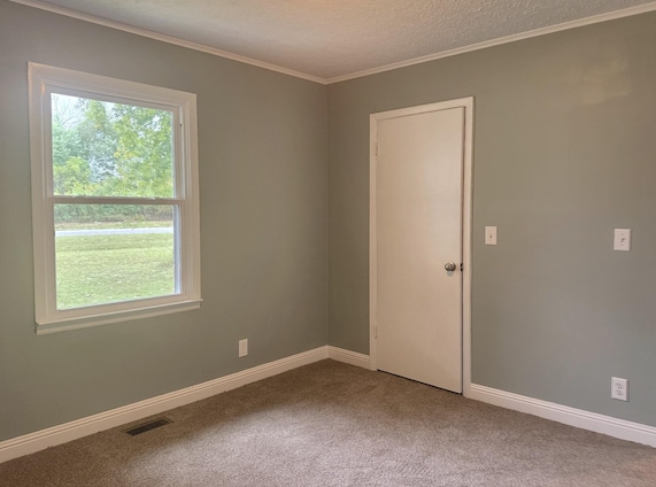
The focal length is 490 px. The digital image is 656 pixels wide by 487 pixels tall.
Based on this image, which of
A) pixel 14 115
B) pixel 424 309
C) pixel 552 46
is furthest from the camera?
pixel 424 309

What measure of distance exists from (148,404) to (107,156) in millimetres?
1522

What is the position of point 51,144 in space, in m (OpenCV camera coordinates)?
(-1.47, -0.53, 2.57)

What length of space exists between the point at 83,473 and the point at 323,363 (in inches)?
80.2

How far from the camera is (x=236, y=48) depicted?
10.6 ft

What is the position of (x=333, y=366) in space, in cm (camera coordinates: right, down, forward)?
(5, 100, 397)

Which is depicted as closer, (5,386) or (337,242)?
(5,386)

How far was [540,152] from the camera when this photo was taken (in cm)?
294

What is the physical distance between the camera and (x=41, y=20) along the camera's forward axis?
98.5 inches

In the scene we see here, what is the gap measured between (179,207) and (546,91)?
7.81 feet

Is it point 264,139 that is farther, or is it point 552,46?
point 264,139

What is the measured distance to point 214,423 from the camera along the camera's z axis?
9.65ft

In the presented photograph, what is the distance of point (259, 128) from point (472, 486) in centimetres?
264

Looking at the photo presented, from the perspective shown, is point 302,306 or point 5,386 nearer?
point 5,386

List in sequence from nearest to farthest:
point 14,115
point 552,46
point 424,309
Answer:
point 14,115 → point 552,46 → point 424,309

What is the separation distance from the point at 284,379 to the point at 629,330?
2283mm

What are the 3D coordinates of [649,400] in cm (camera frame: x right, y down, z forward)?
(174, 85, 264)

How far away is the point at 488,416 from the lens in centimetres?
302

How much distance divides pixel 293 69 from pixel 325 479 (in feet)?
9.29

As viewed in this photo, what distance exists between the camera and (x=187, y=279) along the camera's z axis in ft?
10.5

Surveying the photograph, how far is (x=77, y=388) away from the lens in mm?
2722

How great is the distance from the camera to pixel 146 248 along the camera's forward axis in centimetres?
301

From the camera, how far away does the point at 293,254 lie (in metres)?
3.89
